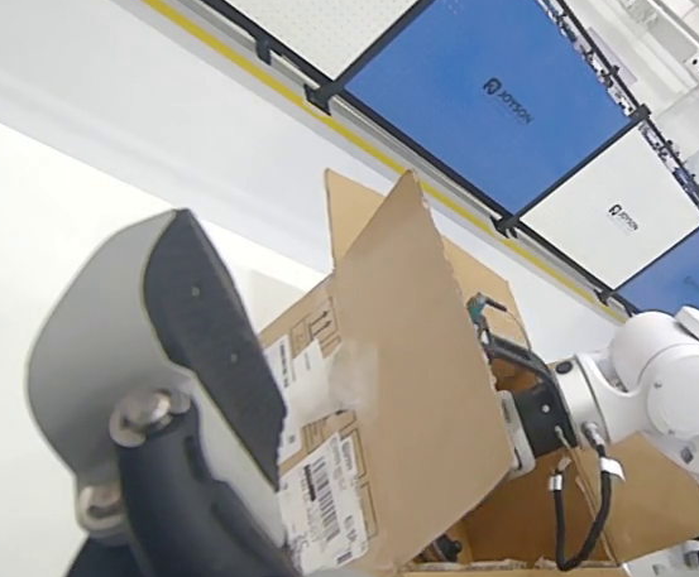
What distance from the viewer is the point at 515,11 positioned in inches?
104.17

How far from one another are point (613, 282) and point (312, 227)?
3262 mm

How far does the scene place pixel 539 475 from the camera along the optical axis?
0.655 metres

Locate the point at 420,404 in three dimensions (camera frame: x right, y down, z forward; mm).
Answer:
(44, 71, 380)

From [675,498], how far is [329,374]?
39.6 cm

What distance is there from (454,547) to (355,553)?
28.2cm

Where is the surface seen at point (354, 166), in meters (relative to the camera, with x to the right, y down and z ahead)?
(0.021, -0.554, 2.771)

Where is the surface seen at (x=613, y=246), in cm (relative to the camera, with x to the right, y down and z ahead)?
(194.0, -29.4, 421.4)

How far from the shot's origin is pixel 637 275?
454.5 cm

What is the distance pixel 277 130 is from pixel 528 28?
1.319 m

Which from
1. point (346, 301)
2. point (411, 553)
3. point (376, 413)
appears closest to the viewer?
point (411, 553)

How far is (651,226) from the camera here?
4.122m

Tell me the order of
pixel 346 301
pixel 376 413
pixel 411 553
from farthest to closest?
1. pixel 346 301
2. pixel 376 413
3. pixel 411 553

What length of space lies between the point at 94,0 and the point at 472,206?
7.303 feet

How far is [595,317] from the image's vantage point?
418.4cm

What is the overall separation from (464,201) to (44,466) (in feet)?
10.815

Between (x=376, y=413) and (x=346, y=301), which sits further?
(x=346, y=301)

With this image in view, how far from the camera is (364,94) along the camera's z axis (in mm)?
2919

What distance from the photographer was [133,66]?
2.020m

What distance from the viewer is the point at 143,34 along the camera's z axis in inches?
85.65

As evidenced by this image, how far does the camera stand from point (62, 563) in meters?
0.420
